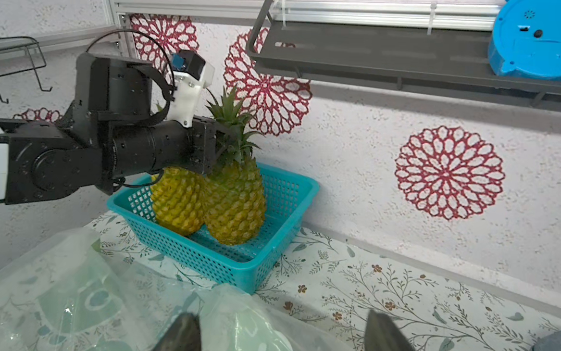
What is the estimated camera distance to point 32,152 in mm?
271

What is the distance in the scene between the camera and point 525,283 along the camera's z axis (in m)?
0.585

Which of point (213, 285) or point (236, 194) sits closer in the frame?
point (236, 194)

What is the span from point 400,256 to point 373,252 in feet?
0.175

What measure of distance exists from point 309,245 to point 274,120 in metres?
0.256

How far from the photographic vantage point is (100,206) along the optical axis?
0.851 metres

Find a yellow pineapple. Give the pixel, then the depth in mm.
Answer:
[235, 201], 553 mm

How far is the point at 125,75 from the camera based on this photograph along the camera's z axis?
0.323 m

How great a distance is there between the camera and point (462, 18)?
424 millimetres

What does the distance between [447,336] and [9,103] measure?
86.3cm

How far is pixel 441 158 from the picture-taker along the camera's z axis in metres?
0.561

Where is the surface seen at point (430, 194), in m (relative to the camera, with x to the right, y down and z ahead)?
(0.279, 0.030, 0.599)

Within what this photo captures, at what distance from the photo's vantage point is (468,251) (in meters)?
0.612

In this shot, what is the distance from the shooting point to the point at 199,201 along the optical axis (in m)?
0.679

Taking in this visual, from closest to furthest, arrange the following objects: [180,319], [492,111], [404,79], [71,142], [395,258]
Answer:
1. [180,319]
2. [71,142]
3. [404,79]
4. [492,111]
5. [395,258]

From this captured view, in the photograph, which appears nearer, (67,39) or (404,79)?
(404,79)

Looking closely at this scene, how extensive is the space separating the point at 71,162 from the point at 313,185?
44.7 centimetres

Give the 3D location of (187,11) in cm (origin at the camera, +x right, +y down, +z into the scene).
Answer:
(-19.0, -31.4, 63.8)
